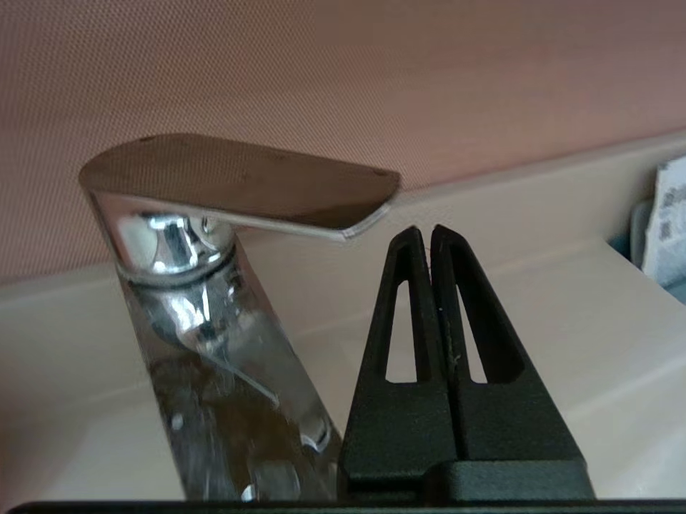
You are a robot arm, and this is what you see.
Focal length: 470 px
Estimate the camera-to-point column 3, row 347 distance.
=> about 22.2 centimetres
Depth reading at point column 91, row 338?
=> about 23.5 centimetres
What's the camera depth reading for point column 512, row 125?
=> about 27.2 centimetres
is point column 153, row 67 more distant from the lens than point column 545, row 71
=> no
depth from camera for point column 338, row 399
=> about 26.1 centimetres
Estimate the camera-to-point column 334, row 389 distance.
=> about 26.4 centimetres
